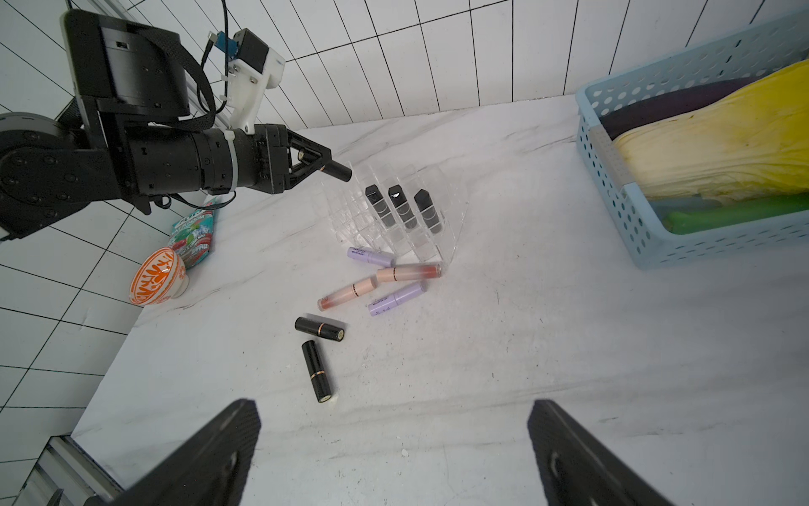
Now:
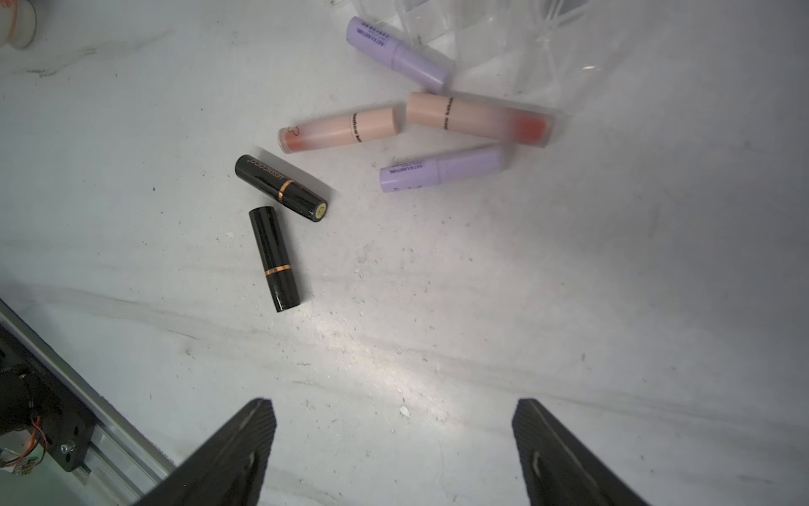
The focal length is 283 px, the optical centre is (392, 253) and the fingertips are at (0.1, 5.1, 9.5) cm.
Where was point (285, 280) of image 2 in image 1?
[321, 379]
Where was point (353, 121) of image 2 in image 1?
[353, 287]
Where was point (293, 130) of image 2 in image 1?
[325, 298]
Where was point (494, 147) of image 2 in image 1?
[418, 282]
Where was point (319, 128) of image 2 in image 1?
[337, 294]
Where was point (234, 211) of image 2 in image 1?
[291, 351]
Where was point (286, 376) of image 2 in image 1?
[324, 456]
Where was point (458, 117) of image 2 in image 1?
[399, 274]
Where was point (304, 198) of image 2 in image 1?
[331, 329]
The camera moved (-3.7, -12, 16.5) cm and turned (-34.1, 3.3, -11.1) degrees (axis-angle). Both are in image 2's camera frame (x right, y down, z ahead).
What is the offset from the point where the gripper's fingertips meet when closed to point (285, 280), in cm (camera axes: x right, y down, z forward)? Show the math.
Same point in image 1: (321, 379)
Lens distortion: small, but non-square pixels can throw off triangulation
Estimated depth ≈ 22.0 cm
Right of the camera = (x - centre x) × depth / focal length = (285 - 392) × 22.0 / 283 = -8.3 cm
Down from the camera = (y - centre y) × depth / focal length = (280 - 253) × 22.0 / 283 = 2.1 cm
Offset = (right, down, depth) - fingertips = (-8.3, 2.1, 22.0) - (0.1, 5.1, 9.5) = (-8.4, -3.0, 12.5) cm
Would closing now pinch that exact spot? no
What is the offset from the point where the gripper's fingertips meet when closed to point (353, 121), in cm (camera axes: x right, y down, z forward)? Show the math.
Same point in image 1: (353, 287)
Lens distortion: small, but non-square pixels can throw off triangulation
Estimated depth ≈ 19.8 cm
Right of the camera ≈ -2.7 cm
Down from the camera ≈ -8.6 cm
Offset = (right, down, depth) - fingertips = (-2.7, -8.6, 19.8) - (0.1, 5.1, 9.5) = (-2.8, -13.7, 10.3) cm
Would closing now pinch that exact spot? no
